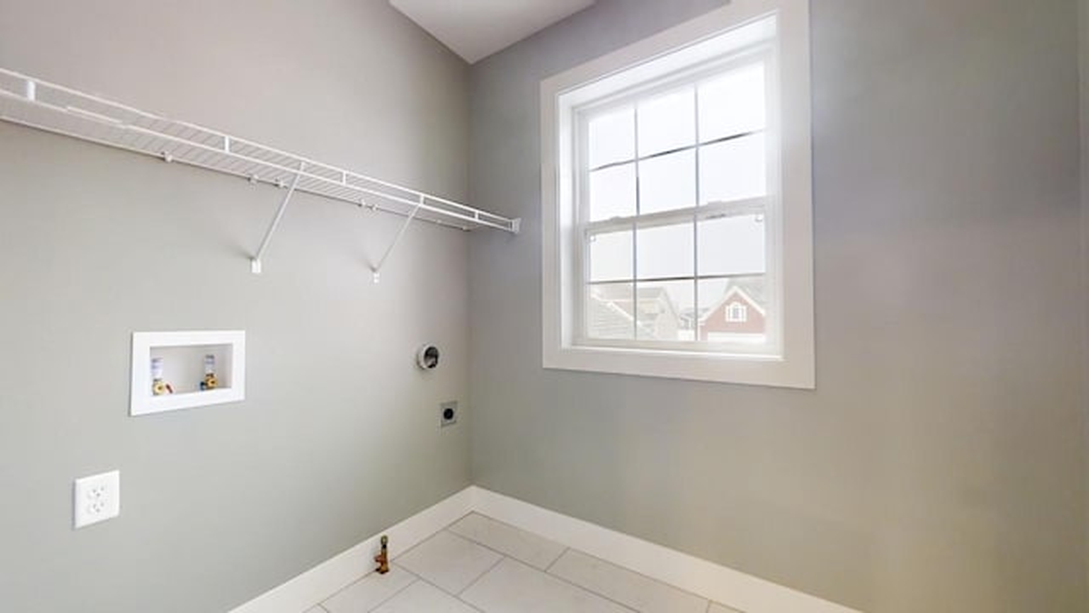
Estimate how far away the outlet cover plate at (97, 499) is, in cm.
106.9
